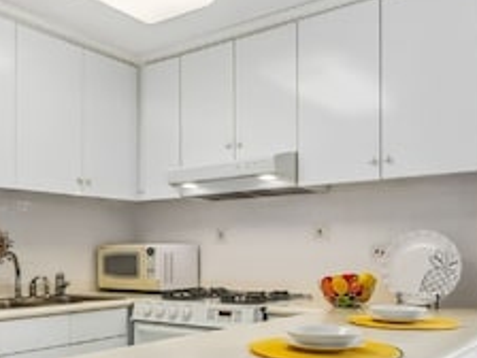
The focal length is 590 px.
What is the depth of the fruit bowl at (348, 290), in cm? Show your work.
Endpoints: (319, 288), (375, 288)
Real span: about 25.1 cm
Span in pixels = 375 - 319 = 56 px
Depth = focal length * real span / span in pixels = 590 * 25.1 / 56 = 264.4 cm
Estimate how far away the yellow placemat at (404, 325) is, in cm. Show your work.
Endpoints: (350, 322), (459, 323)
Real span: about 37.9 cm
Span in pixels = sqrt((459 - 350)^2 + (323 - 322)^2) = 109 px
Depth = focal length * real span / span in pixels = 590 * 37.9 / 109 = 205.1 cm
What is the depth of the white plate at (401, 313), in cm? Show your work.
Endpoints: (366, 313), (429, 313)
Real span: about 22.2 cm
Span in pixels = 429 - 366 = 63 px
Depth = focal length * real span / span in pixels = 590 * 22.2 / 63 = 207.9 cm
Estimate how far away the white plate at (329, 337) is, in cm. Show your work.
Endpoints: (288, 337), (362, 337)
Real span: about 18.1 cm
Span in pixels = 362 - 288 = 74 px
Depth = focal length * real span / span in pixels = 590 * 18.1 / 74 = 144.3 cm
